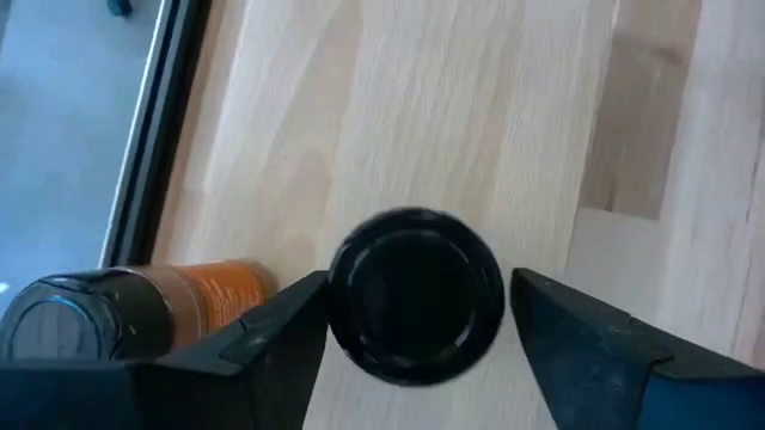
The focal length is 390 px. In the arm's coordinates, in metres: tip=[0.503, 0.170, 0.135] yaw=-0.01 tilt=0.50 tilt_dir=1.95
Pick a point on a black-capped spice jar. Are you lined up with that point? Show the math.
Black-capped spice jar: pixel (416, 296)
Where the gripper would land: (420, 285)
Gap right in the image ≈ 0.001 m
Gap up in the image ≈ -0.002 m
Image right, in the arm's axes = (cos(yaw), sin(yaw)) = (cos(-0.01), sin(-0.01)) = (1.000, -0.010)
Image up, in the arm's axes = (-sin(yaw), cos(yaw)) = (0.010, 1.000)
Move = gap right * image right + gap up * image up = 0.001 * (1.000, -0.010) + (-0.002) * (0.010, 1.000) = (0.001, -0.002) m
Goal = tip + move = (0.503, 0.170) + (0.001, -0.002) = (0.504, 0.168) m
Length of the move = sqrt(0.001^2 + (-0.002)^2) = 0.002 m
Lined up (within 0.02 m)? 0.002 < 0.02, so yes
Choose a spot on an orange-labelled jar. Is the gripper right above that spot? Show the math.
Orange-labelled jar: pixel (120, 312)
Where the gripper would land: (420, 285)
Gap right in the image ≈ -0.088 m
Gap up in the image ≈ -0.009 m
Image right, in the arm's axes = (cos(yaw), sin(yaw)) = (cos(-0.01), sin(-0.01)) = (1.000, -0.010)
Image up, in the arm's axes = (-sin(yaw), cos(yaw)) = (0.010, 1.000)
Move = gap right * image right + gap up * image up = -0.088 * (1.000, -0.010) + (-0.009) * (0.010, 1.000) = (-0.088, -0.008) m
Goal = tip + move = (0.503, 0.170) + (-0.088, -0.008) = (0.415, 0.162) m
Length of the move = sqrt((-0.088)^2 + (-0.008)^2) = 0.088 m
Lined up (within 0.02 m)? 0.088 >= 0.02, so no
